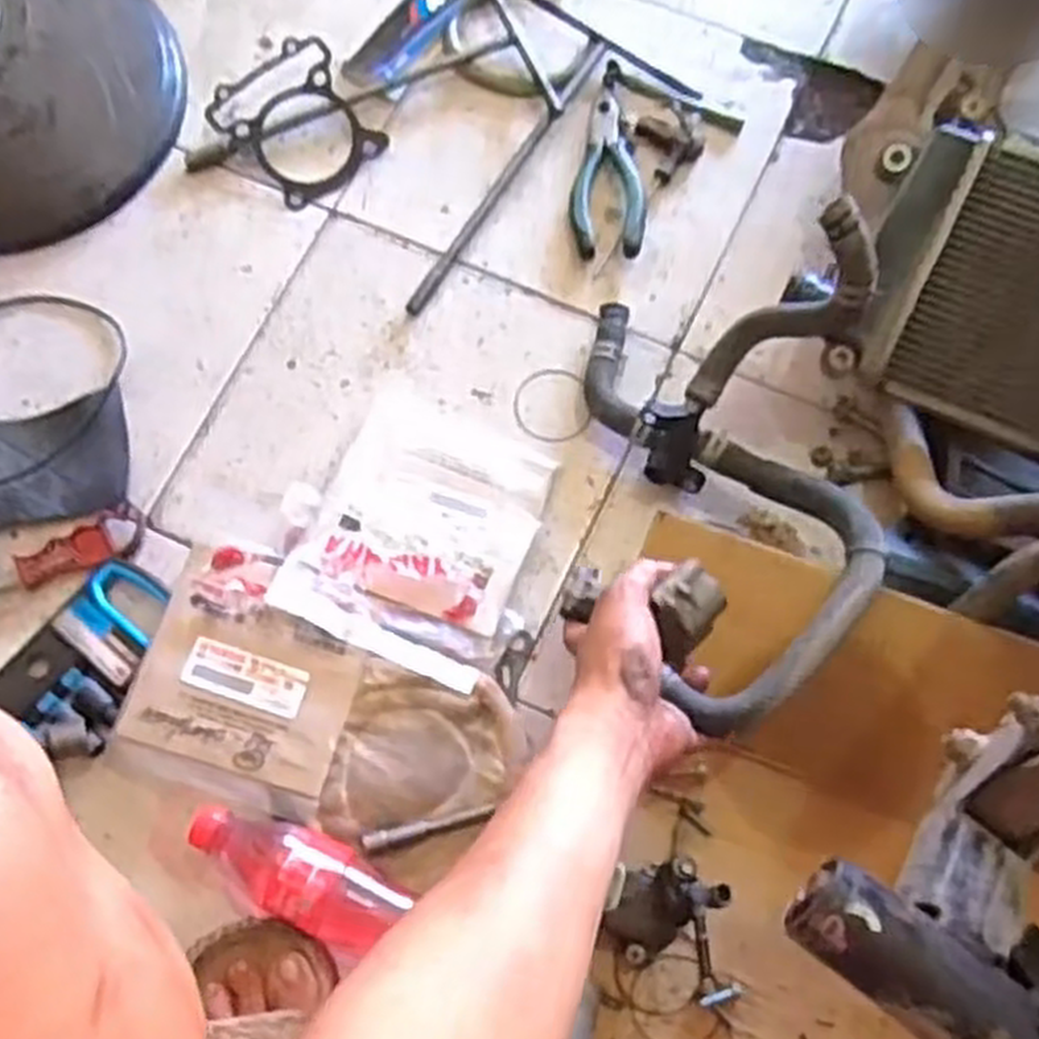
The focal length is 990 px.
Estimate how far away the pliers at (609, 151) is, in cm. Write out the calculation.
Opposite edges: (613, 60), (583, 260)
True size parallel to the image plane: about 15.7 cm
Size in the image = sqrt((613 - 583)^2 + (260 - 60)^2) = 202 px
Distance = focal length * true size / size in the image = 990 * 15.7 / 202 = 76.9 cm
